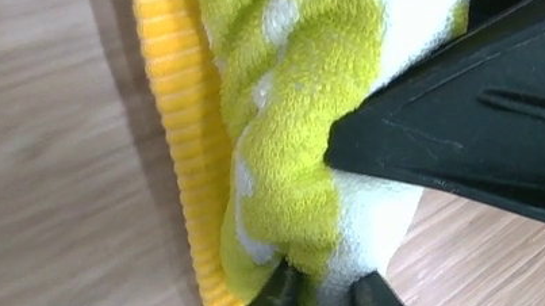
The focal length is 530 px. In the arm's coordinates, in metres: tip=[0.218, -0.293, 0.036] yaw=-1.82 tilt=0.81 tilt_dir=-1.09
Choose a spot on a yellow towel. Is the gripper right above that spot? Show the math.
Yellow towel: pixel (180, 65)
Where the gripper would land: (274, 237)
Offset right in the image: about -0.030 m
Offset up in the image: about 0.055 m
Image right, in the arm's axes = (cos(yaw), sin(yaw)) = (cos(-1.82), sin(-1.82)) = (-0.247, -0.969)
Image up, in the arm's axes = (-sin(yaw), cos(yaw)) = (0.969, -0.247)
Move = offset right * image right + offset up * image up = -0.030 * (-0.247, -0.969) + 0.055 * (0.969, -0.247) = (0.061, 0.015) m
New position = tip + move = (0.218, -0.293) + (0.061, 0.015) = (0.279, -0.278) m
Distance to move = sqrt(0.061^2 + 0.015^2) = 0.063 m
Lined up (within 0.02 m)? 0.063 >= 0.02, so no
